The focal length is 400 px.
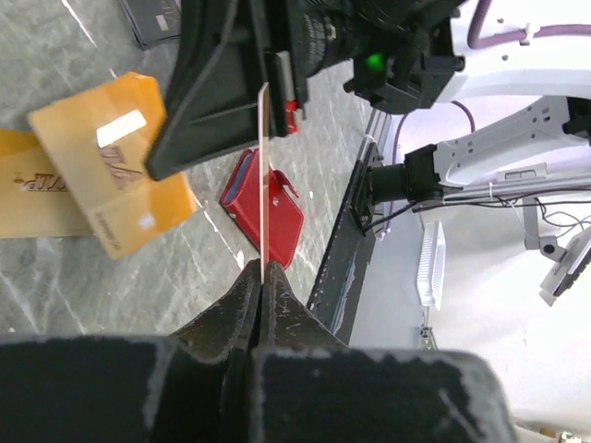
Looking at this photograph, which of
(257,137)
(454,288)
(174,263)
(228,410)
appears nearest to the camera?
(228,410)

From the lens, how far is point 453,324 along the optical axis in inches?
67.44

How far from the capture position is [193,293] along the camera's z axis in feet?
1.014

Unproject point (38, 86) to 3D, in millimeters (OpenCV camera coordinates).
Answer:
(-144, -76, 218)

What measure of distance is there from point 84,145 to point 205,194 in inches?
5.79

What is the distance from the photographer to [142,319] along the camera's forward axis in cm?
26.4

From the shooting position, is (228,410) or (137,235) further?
(137,235)

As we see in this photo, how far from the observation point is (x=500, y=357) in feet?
5.934

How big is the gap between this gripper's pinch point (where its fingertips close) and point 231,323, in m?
0.063

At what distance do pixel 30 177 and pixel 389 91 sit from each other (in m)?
0.254

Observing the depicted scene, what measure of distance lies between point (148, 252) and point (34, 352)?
255 mm

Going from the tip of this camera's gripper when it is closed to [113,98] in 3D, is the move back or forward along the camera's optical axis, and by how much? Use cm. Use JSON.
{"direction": "forward", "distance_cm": 4.5}

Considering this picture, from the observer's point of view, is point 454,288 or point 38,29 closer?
point 38,29

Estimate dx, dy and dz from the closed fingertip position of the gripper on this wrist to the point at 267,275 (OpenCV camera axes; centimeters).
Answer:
(0.2, -0.2, -2.7)

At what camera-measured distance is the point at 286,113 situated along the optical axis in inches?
9.59

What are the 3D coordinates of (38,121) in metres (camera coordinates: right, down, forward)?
(-0.116, -0.045, 0.175)

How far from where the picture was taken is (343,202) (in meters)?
0.622

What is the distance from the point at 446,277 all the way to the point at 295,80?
1.403 meters

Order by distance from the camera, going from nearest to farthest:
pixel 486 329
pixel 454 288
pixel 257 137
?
pixel 257 137 → pixel 454 288 → pixel 486 329

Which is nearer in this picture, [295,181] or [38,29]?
[38,29]

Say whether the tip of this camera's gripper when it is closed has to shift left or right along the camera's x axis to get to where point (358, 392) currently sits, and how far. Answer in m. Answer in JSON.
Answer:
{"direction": "right", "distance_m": 0.016}

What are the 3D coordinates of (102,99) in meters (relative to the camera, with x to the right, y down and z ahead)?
(-0.094, -0.060, 0.191)

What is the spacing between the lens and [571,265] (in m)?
0.796

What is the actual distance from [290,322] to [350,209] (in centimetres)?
54.8

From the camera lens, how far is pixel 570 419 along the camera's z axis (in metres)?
2.038

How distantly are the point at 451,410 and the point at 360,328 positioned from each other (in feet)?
1.991

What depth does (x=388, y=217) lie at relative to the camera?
0.664 m
